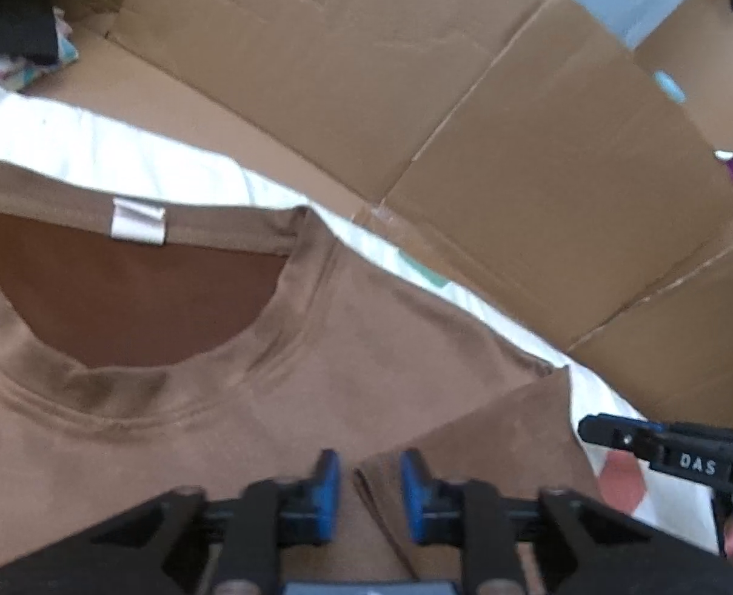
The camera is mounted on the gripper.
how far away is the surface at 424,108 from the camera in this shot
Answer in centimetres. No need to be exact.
30 cm
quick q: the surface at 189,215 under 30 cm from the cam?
Yes
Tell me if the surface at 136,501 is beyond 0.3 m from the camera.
No
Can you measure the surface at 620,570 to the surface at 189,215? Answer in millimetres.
200 mm
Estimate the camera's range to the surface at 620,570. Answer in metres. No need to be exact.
0.05 m
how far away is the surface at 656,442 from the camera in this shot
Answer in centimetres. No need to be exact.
19 cm
